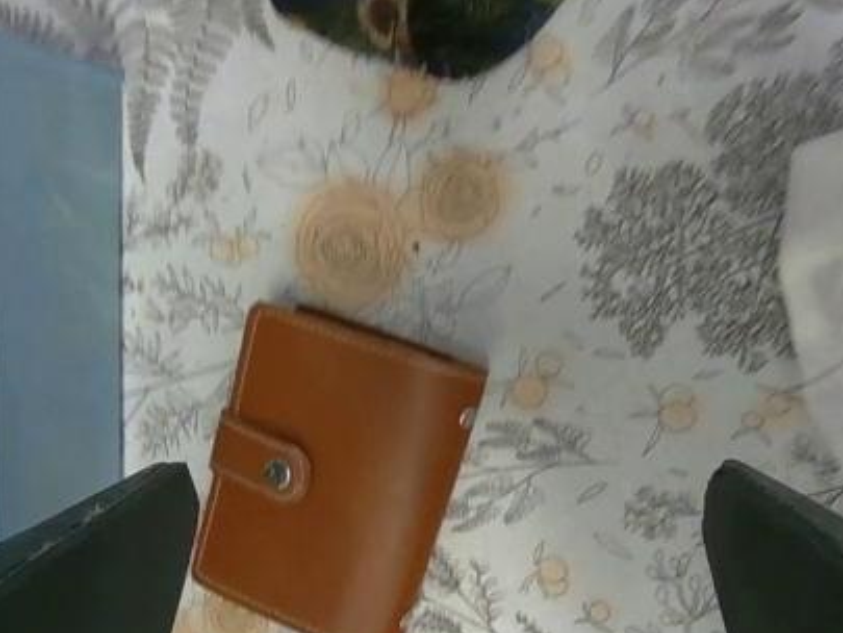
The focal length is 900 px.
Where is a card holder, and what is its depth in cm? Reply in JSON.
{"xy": [352, 407], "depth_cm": 28.9}
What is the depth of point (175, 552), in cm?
14.1
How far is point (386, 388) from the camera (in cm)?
28.5
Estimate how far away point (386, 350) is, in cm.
28.4
